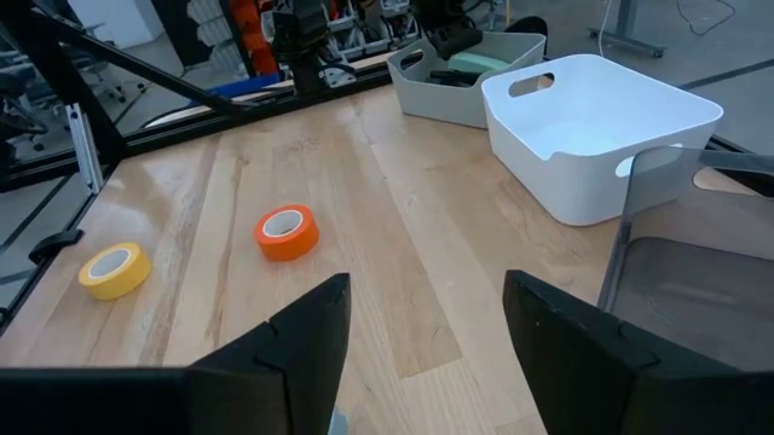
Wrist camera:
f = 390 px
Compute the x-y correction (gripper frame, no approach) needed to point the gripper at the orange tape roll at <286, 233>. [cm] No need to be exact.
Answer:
The sideways and vertical offset from the gripper's axis to the orange tape roll at <286, 233> is 11 centimeters left and 9 centimeters down.
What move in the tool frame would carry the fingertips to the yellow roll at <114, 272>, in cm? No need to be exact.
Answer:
The hand-frame displacement from the fingertips to the yellow roll at <114, 272> is 29 centimeters left, 13 centimeters down and 25 centimeters forward.
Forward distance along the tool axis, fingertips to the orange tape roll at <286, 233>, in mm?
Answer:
The orange tape roll at <286, 233> lies ahead of the gripper tips, along the gripper axis, by 257 millimeters.
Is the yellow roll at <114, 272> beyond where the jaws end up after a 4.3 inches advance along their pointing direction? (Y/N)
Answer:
Y.
